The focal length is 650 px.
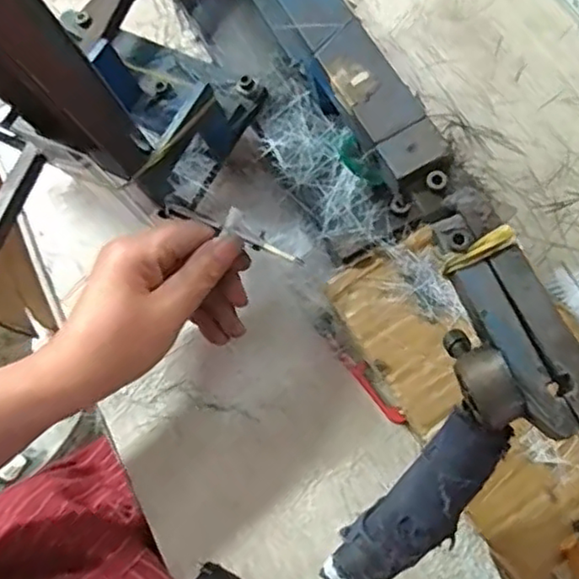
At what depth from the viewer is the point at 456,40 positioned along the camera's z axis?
19.26 inches

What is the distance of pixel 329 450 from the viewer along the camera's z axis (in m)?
0.42

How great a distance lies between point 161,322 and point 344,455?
14.3cm

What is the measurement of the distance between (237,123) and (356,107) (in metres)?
0.14

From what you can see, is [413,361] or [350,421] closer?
[413,361]

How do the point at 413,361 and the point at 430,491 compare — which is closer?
the point at 430,491

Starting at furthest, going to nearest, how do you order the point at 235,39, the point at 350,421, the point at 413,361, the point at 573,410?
the point at 235,39
the point at 350,421
the point at 413,361
the point at 573,410

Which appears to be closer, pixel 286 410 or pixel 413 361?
pixel 413 361

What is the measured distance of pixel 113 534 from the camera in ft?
1.41

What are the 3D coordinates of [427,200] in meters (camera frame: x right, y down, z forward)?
(0.067, -0.043, 0.301)

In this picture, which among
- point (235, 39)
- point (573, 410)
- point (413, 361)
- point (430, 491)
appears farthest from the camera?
point (235, 39)

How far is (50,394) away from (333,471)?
171 mm

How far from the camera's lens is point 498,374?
0.877 ft

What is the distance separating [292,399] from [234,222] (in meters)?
0.12

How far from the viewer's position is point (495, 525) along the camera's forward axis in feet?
1.14

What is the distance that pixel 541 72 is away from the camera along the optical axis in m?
0.47

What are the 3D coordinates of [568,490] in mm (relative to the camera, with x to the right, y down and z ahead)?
(154, 109, 342)

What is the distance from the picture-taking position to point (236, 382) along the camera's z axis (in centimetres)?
44.6

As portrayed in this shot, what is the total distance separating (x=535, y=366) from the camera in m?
0.27

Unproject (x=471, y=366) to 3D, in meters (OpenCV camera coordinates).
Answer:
(0.080, 0.033, 0.274)

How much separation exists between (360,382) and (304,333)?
5.0 cm

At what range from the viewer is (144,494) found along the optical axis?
43.5 cm

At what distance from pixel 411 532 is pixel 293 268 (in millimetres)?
203
